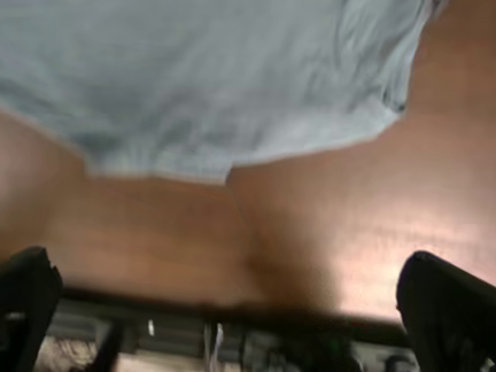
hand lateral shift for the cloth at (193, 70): 3.5 cm to the left.
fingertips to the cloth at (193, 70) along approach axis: 30.1 cm.
